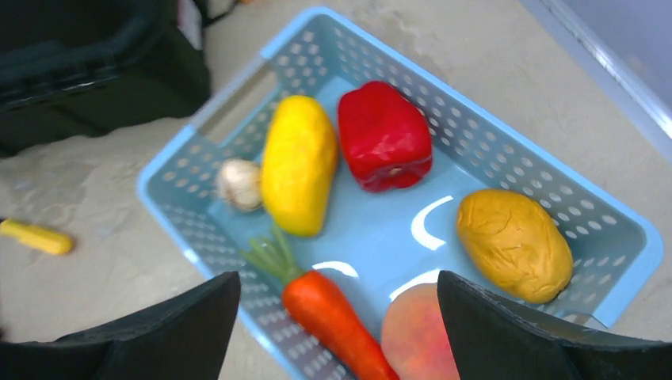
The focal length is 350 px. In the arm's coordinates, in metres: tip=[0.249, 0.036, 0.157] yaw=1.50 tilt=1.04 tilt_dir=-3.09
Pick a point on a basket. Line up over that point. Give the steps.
Basket: pixel (386, 245)
Going straight down, the gripper lands at: (375, 288)
Gap right in the picture: about 0.011 m
Gap up in the picture: about 0.037 m
Picture right, in the arm's axes = (cos(yaw), sin(yaw)) = (cos(1.50), sin(1.50)) = (0.071, 0.997)
Picture up, in the arm's axes = (-sin(yaw), cos(yaw)) = (-0.997, 0.071)
Move = gap right * picture right + gap up * picture up = 0.011 * (0.071, 0.997) + 0.037 * (-0.997, 0.071) = (-0.036, 0.014) m
New position = tip + move = (0.249, 0.036) + (-0.036, 0.014) = (0.213, 0.050) m
Distance to move = sqrt((-0.036)^2 + 0.014^2) = 0.039 m
Lined up before moving (within 0.02 m)? 0.039 >= 0.02, so no
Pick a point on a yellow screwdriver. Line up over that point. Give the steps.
Yellow screwdriver: pixel (38, 237)
Going straight down, the gripper lands at: (375, 288)
Gap right in the picture: about -0.336 m
Gap up in the picture: about 0.053 m
Picture right, in the arm's axes = (cos(yaw), sin(yaw)) = (cos(1.50), sin(1.50)) = (0.071, 0.997)
Picture up, in the arm's axes = (-sin(yaw), cos(yaw)) = (-0.997, 0.071)
Move = gap right * picture right + gap up * picture up = -0.336 * (0.071, 0.997) + 0.053 * (-0.997, 0.071) = (-0.077, -0.331) m
New position = tip + move = (0.249, 0.036) + (-0.077, -0.331) = (0.172, -0.295) m
Distance to move = sqrt((-0.077)^2 + (-0.331)^2) = 0.340 m
Lined up before moving (within 0.02 m)? 0.340 >= 0.02, so no
